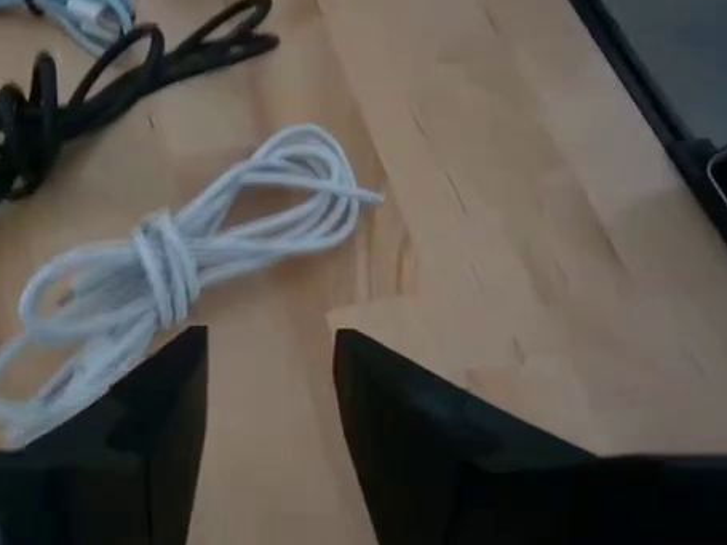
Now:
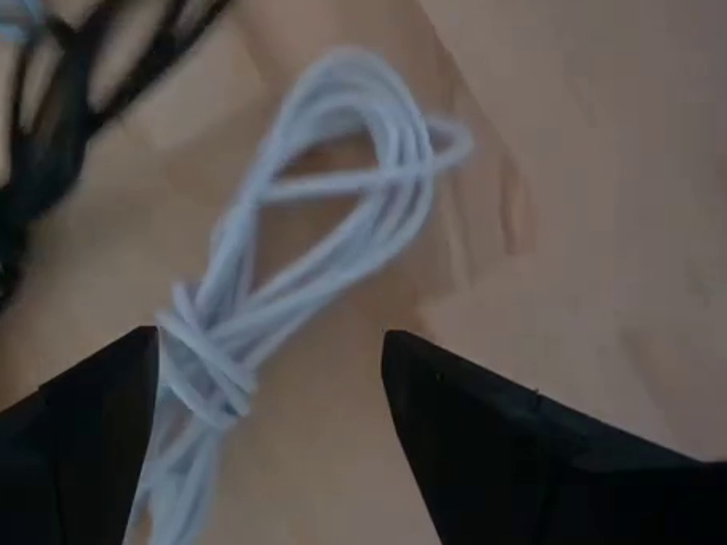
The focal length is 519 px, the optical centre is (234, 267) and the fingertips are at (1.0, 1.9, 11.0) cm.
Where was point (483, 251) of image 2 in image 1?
[379, 287]
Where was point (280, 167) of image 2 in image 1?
[259, 166]
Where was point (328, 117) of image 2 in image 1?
[291, 160]
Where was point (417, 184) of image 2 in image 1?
[350, 204]
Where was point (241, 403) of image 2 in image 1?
[183, 307]
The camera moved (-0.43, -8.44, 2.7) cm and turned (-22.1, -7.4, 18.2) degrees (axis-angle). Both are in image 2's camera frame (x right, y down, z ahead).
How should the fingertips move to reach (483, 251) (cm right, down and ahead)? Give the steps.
Same point in image 1: (379, 287)
Lens distortion: small
Corrected for the turn = (379, 287) rotated by (22.1, 7.4, -18.2) degrees = (434, 12)
Shift in y = 12 - 251 = -239 px
Pixels from centre = 12 - 267 = -255 px
Depth = (focal length * move down - pixels from centre * move ahead) / shift = (519 * (-8.44) - (-255) * 2.7) / (-239) = (-4380.36 - (-688.5)) / (-239) = -3691.86 / (-239) = 15.4 cm
Right of the camera = (x - centre x) * depth / focal length = (483 - 234) * 15.4 / 519 = 7.4 cm
Down from the camera = (y - centre y) * depth / focal length = (251 - 267) * 15.4 / 519 = -0.5 cm
Offset = (right, down, depth) - fingertips = (7.4, -0.5, 15.4) - (1.0, 1.9, 11.0) = (6.4, -2.4, 4.4) cm
Between the fingers? no
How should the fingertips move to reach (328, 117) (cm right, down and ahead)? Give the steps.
Same point in image 1: (291, 160)
Lens distortion: small
Corrected for the turn = (291, 160) rotated by (22.1, 7.4, -18.2) degrees = (296, -110)
Shift in y = -110 - 117 = -227 px
Pixels from centre = -110 - 267 = -377 px
Depth = (focal length * move down - pixels from centre * move ahead) / shift = (519 * (-8.44) - (-377) * 2.7) / (-227) = (-4380.36 - (-1017.9)) / (-227) = -3362.46 / (-227) = 14.8 cm
Right of the camera = (x - centre x) * depth / focal length = (328 - 234) * 14.8 / 519 = 2.7 cm
Down from the camera = (y - centre y) * depth / focal length = (117 - 267) * 14.8 / 519 = -4.3 cm
Offset = (right, down, depth) - fingertips = (2.7, -4.3, 14.8) - (1.0, 1.9, 11.0) = (1.7, -6.2, 3.8) cm
Between the fingers? no
